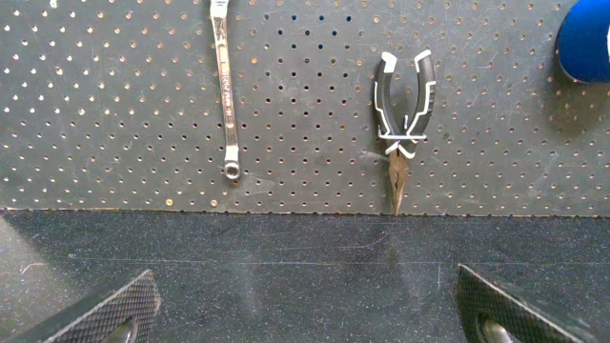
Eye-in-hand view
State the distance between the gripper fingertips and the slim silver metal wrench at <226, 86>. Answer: Close to 0.252 metres.
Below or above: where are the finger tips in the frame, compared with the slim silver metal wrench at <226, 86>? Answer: The finger tips appear below the slim silver metal wrench at <226, 86> in the frame.
